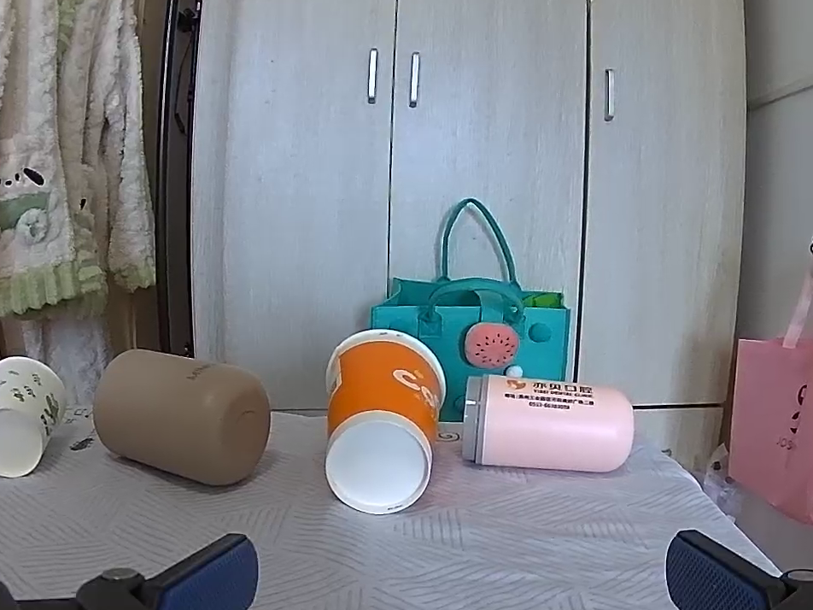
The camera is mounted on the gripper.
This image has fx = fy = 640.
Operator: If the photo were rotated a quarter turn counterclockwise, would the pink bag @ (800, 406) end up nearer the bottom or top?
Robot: Top
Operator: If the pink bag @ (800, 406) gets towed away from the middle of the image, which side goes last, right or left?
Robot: Left
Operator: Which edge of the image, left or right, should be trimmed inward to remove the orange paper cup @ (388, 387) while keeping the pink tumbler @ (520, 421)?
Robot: Left
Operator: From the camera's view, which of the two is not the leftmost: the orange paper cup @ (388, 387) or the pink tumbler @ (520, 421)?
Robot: The pink tumbler
